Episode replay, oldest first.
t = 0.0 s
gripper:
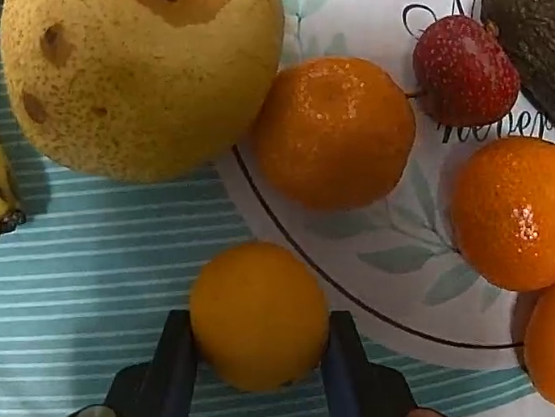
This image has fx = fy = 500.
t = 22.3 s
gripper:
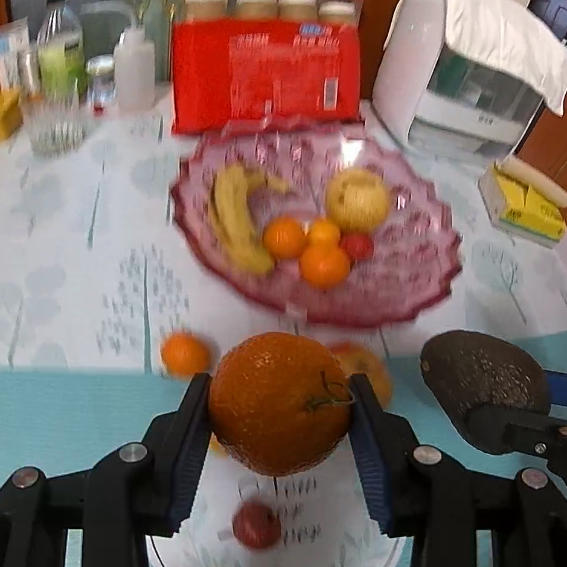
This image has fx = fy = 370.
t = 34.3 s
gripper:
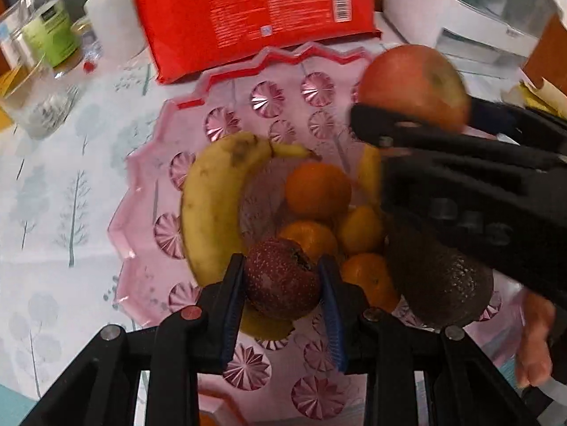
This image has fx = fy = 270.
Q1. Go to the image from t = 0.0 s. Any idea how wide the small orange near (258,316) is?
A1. ~3 cm

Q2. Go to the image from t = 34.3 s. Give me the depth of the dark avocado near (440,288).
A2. ~12 cm

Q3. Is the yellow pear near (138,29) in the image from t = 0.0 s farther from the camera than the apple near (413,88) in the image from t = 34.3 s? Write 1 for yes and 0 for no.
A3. 0

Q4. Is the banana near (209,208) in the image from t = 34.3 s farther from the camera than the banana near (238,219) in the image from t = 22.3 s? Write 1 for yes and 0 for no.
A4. 0

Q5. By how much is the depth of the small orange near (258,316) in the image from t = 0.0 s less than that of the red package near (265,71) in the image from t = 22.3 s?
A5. 32 cm

